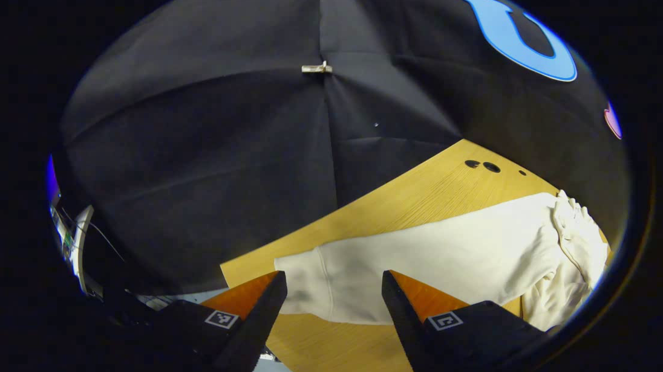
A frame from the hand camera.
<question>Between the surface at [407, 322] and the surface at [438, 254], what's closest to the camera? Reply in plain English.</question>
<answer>Should be the surface at [407, 322].</answer>
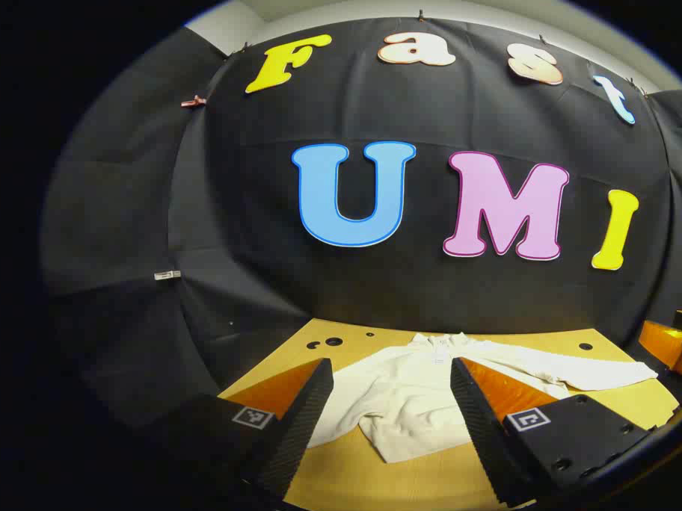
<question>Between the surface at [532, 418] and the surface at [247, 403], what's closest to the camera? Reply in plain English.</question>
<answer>Should be the surface at [532, 418].</answer>
